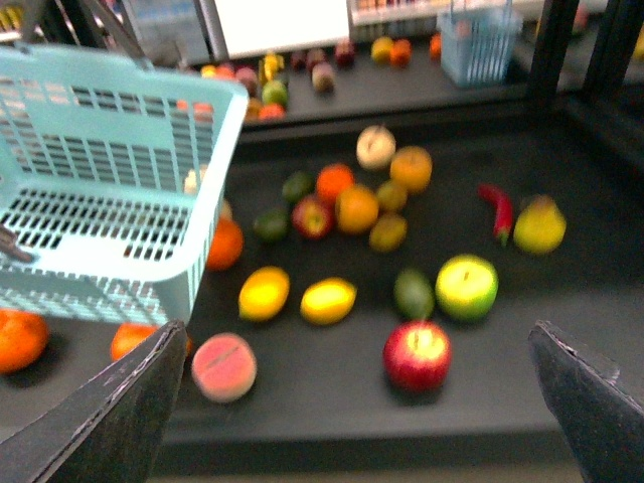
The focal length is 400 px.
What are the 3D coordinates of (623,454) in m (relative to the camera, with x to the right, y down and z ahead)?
(0.056, 0.038, 0.073)

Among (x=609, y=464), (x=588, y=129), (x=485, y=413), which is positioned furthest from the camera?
(x=588, y=129)

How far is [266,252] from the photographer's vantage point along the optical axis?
0.746m

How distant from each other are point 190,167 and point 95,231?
0.161 meters

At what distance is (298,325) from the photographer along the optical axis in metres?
0.605

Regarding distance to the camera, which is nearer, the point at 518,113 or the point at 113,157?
the point at 113,157

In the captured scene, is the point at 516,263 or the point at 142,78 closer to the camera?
the point at 142,78

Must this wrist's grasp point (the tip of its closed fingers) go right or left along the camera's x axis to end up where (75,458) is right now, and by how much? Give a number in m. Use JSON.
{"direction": "left", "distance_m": 0.046}

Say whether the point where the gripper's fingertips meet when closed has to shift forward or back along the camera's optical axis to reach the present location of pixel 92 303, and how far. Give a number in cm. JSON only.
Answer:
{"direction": "forward", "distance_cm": 27.4}

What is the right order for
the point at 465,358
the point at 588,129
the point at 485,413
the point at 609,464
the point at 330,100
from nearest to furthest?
the point at 609,464 < the point at 485,413 < the point at 465,358 < the point at 588,129 < the point at 330,100

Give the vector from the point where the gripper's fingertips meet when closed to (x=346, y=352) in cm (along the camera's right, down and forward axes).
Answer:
(2.6, 12.6, 45.9)

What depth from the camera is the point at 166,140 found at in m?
0.530

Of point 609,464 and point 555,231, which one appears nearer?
point 609,464

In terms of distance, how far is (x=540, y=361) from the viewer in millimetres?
97

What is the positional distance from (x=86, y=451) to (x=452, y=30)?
5.263 ft

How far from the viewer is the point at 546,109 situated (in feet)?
3.149

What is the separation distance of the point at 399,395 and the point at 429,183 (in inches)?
19.73

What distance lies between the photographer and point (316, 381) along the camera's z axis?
53.0 centimetres

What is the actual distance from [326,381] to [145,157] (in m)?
0.392

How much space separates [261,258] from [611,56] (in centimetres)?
93.8

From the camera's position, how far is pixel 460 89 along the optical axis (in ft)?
4.575

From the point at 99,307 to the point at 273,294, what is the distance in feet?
0.865

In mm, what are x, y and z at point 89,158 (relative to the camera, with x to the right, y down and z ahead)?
(-324, -122, 553)

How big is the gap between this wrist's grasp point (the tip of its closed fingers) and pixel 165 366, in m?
0.044

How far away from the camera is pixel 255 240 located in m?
0.773

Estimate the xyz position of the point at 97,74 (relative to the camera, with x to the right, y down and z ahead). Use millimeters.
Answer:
(-267, -203, 470)

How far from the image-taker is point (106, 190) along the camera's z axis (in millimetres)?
586
